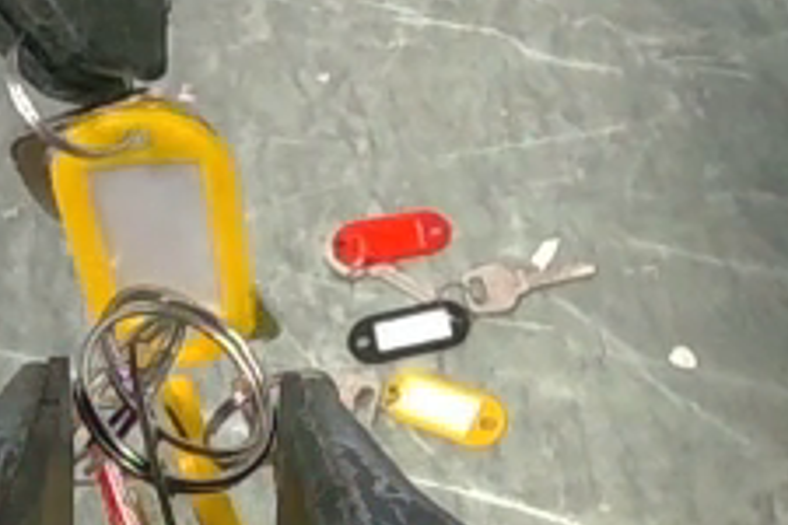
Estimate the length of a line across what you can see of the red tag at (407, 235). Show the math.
True size ≈ 5.0 cm
Opposite edges: (333, 249), (450, 227)
Size in pixels = √((450 − 333)² + (249 − 227)²) = 119 px
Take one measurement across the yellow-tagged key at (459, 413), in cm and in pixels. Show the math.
True size ≈ 4.7 cm
Opposite edges: (388, 390), (504, 429)
Size in pixels = √((504 − 388)² + (429 − 390)²) = 122 px
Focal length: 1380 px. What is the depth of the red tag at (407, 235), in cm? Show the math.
Depth = focal length × true size / size in pixels = 1380 × 5.0 / 119 = 58.0 cm
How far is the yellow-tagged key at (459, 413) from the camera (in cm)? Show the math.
Depth = focal length × true size / size in pixels = 1380 × 4.7 / 122 = 53.2 cm
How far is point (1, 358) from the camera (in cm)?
59.6
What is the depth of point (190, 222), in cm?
16.8
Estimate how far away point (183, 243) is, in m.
0.17
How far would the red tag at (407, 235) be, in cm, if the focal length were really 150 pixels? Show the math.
Depth = focal length × true size / size in pixels = 150 × 5.0 / 119 = 6.3 cm
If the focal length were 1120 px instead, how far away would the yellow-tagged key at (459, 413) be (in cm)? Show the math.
Depth = focal length × true size / size in pixels = 1120 × 4.7 / 122 = 43.1 cm
